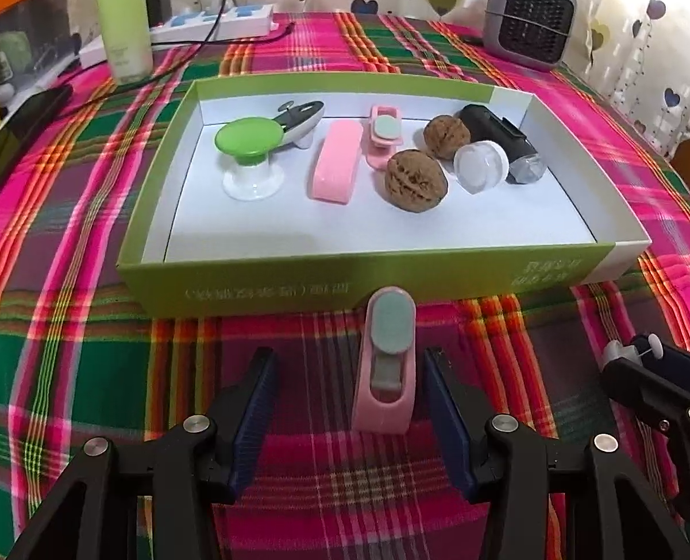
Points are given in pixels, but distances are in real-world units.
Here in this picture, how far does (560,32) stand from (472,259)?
1.333ft

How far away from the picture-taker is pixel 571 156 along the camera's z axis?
185 mm

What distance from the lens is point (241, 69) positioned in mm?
260

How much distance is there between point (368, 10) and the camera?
0.412 metres

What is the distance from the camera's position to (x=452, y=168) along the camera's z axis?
196mm

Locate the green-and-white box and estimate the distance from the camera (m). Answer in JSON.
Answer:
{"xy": [367, 271], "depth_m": 0.118}

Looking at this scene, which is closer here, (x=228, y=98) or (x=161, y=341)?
(x=161, y=341)

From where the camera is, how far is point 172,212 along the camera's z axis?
0.155 metres

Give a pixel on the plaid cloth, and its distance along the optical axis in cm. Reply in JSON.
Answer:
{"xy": [62, 334], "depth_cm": 12.1}

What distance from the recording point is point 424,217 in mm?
172

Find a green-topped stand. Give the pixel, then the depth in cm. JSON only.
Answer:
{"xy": [247, 151], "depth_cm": 14.6}

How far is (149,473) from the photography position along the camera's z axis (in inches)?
2.50

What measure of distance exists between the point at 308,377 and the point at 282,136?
0.353ft

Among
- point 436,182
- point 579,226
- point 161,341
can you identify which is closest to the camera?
point 161,341

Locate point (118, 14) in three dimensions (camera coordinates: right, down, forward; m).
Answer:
(-0.201, -0.230, 0.195)

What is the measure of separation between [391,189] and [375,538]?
14.8 cm

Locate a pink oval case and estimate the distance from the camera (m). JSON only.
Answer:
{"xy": [335, 169], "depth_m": 0.156}

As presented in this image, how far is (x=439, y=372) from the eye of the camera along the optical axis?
102mm

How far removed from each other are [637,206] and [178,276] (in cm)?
30.5

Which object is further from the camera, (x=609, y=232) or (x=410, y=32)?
(x=410, y=32)

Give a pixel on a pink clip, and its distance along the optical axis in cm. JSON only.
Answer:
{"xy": [385, 363], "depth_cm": 11.1}

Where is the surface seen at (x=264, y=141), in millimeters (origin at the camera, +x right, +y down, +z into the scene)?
(-37, -63, 150)
